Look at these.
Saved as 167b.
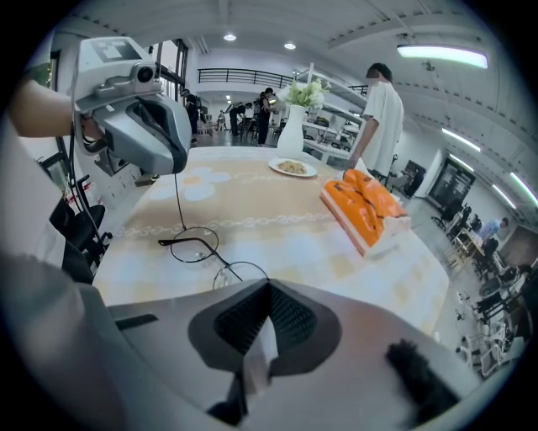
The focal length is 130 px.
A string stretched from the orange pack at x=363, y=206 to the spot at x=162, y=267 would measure 11 inches.
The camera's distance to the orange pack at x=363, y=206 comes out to 6 inches.
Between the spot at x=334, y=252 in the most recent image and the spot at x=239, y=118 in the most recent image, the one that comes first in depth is the spot at x=334, y=252 in the most recent image.
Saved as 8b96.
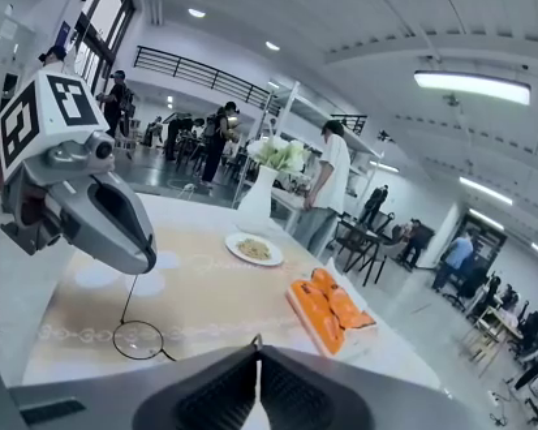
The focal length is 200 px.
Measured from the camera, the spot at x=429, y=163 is 175 inches away.
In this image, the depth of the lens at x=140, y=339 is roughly 7 inches.
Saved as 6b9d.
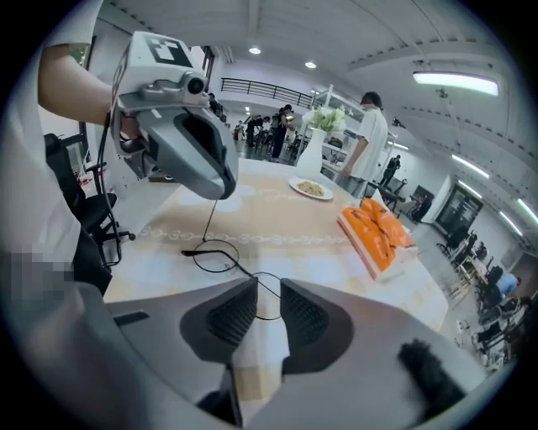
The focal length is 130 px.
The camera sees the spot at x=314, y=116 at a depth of 16 inches.
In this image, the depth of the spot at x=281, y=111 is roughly 100 inches.
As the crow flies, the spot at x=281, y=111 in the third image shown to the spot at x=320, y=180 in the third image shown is 121 inches.
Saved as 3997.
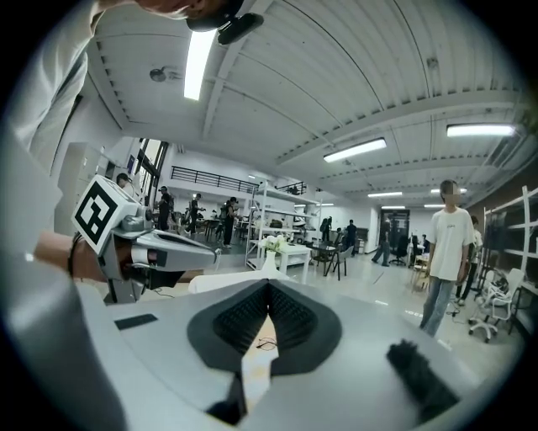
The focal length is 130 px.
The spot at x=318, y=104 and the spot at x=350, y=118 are 24 inches apart.
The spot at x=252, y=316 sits 3 inches from the camera.
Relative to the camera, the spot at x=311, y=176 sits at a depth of 163 inches.
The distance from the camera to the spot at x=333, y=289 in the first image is 5 inches.
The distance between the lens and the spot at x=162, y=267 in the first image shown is 4 inches.
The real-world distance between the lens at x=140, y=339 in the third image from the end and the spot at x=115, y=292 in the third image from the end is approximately 3 inches.
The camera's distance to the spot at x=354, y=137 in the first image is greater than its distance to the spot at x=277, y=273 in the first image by 78 inches.
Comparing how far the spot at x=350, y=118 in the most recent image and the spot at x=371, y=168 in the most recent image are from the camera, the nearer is the spot at x=350, y=118 in the most recent image.
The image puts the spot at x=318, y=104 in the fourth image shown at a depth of 56 inches.
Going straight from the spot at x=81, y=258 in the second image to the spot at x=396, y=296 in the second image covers 140 inches.
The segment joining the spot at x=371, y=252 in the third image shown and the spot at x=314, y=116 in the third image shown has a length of 20 inches.
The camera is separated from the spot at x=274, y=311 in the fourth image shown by 4 inches.
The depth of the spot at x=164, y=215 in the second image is 20 inches.
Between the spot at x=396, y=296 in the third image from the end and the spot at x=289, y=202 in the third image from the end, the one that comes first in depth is the spot at x=289, y=202 in the third image from the end.
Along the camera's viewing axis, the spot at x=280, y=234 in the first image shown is 7 inches out.
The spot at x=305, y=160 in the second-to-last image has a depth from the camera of 19 inches.
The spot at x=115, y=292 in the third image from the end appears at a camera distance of 8 inches.
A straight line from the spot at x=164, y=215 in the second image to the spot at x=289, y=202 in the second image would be 56 inches long.
